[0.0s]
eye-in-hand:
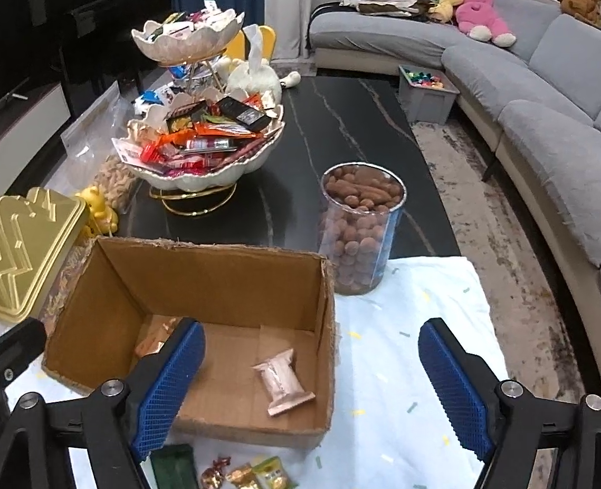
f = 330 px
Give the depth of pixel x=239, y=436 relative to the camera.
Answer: around 21.2 cm
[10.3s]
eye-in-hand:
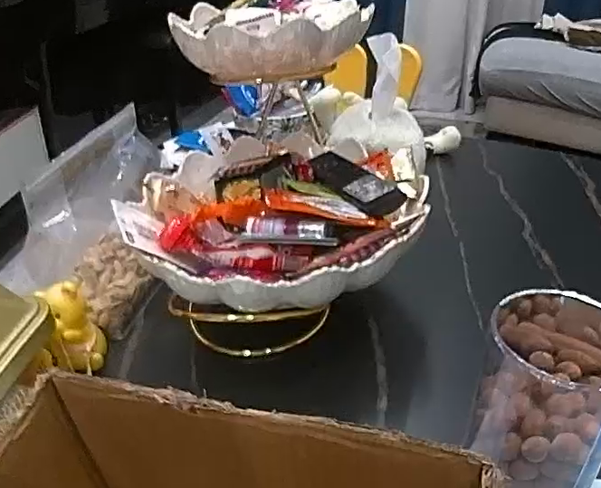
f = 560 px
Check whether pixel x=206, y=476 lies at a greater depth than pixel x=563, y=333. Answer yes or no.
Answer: no
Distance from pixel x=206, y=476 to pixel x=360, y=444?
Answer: around 9.7 cm
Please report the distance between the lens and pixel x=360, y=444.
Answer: around 22.4 cm
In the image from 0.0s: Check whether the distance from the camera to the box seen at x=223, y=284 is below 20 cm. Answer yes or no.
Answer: no
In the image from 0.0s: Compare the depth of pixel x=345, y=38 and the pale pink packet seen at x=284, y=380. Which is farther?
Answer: pixel x=345, y=38
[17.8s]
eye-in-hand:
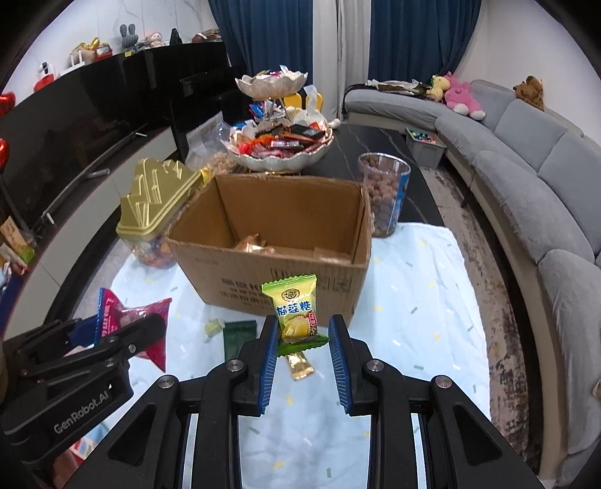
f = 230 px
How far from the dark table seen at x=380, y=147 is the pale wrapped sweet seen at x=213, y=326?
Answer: around 76.9 cm
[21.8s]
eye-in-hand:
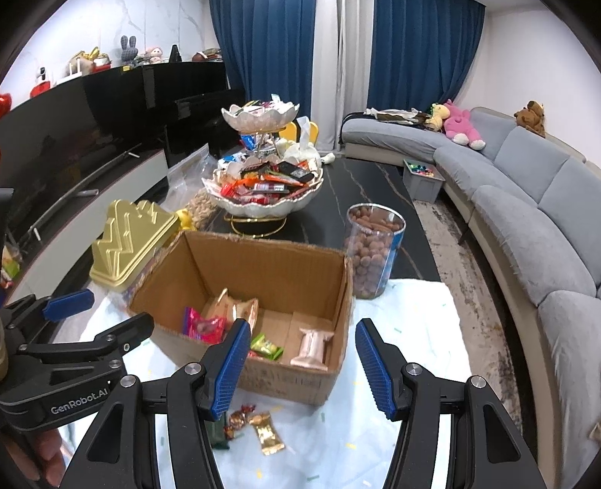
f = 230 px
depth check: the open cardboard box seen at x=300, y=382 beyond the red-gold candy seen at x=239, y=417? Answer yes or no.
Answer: no
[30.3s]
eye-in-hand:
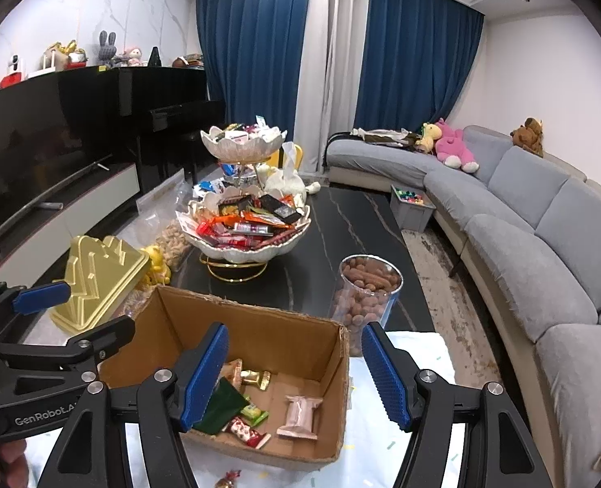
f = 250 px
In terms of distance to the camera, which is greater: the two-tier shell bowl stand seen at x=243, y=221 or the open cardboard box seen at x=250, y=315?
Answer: the two-tier shell bowl stand
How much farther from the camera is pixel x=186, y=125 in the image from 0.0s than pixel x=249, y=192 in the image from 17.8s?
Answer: 18.2 cm
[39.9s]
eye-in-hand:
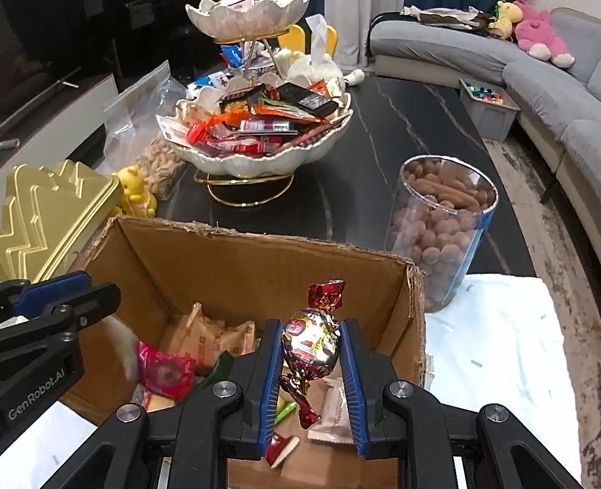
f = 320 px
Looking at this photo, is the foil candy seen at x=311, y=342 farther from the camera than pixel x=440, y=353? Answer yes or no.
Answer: no
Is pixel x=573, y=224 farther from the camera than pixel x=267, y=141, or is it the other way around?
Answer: pixel x=573, y=224
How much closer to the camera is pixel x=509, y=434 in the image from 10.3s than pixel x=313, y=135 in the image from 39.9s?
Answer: 9.5 cm
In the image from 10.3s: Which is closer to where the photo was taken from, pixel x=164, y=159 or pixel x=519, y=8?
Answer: pixel x=164, y=159
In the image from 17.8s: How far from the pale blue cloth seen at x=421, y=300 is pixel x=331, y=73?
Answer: around 244.2 cm
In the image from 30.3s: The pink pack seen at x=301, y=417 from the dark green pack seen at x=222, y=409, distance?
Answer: around 9.8 cm
